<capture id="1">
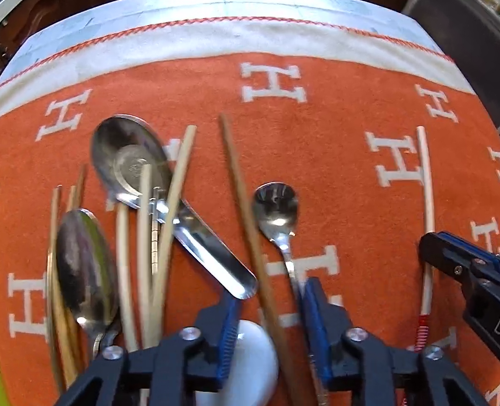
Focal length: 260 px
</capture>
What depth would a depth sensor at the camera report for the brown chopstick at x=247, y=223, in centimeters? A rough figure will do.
14 centimeters
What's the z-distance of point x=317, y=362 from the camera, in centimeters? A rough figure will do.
7 centimeters
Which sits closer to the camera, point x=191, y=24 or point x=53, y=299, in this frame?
point x=53, y=299
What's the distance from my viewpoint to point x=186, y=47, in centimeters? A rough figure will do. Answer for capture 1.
19 centimeters
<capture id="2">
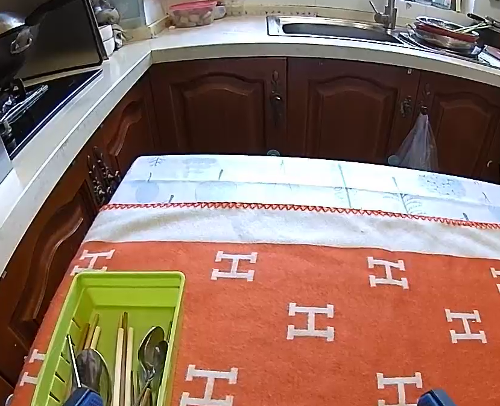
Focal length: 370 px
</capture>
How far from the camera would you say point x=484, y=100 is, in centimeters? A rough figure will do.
91 centimeters
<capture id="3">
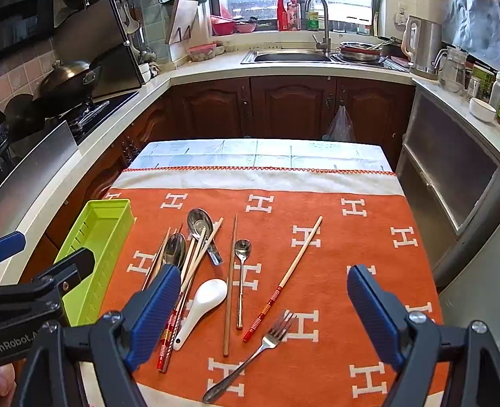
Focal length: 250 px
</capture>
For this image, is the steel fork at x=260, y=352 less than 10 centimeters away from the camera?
no
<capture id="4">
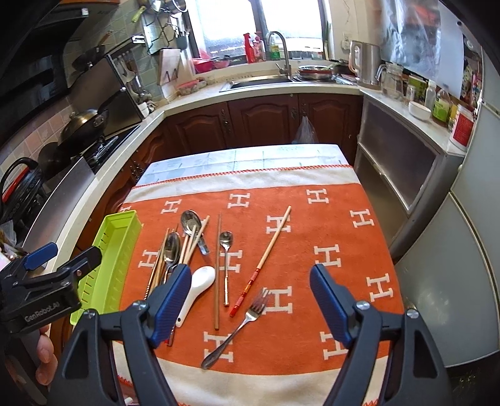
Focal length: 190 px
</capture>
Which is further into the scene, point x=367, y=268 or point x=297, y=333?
point x=367, y=268
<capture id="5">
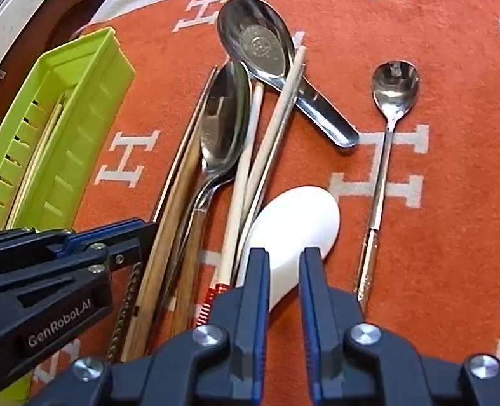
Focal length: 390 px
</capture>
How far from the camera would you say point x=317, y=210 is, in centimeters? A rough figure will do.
18 centimeters
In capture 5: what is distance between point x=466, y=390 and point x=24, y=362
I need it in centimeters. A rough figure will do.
12 centimeters
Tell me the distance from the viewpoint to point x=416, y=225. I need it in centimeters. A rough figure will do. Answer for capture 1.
15 centimeters
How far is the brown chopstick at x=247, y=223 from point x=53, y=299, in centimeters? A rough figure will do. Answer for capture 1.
12 centimeters
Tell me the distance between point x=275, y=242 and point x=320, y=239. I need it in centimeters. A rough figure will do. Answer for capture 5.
2 centimeters
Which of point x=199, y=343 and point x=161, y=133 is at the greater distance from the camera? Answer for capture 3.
point x=161, y=133
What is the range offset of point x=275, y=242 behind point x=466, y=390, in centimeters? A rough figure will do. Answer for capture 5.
11 centimeters
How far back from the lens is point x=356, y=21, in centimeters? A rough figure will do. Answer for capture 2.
129 centimeters
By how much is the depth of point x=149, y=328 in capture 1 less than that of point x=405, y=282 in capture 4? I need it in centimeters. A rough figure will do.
51 centimeters
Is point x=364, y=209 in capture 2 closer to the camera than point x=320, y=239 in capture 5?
no
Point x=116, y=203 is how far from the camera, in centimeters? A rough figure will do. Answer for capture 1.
14 centimeters
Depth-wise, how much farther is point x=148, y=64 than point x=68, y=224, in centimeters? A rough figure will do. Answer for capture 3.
50 centimeters
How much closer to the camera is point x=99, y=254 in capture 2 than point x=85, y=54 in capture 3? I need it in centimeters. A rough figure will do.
28 centimeters
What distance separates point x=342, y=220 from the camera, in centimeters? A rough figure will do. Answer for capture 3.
40 centimeters
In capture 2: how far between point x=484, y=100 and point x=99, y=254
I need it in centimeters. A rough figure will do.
107 centimeters
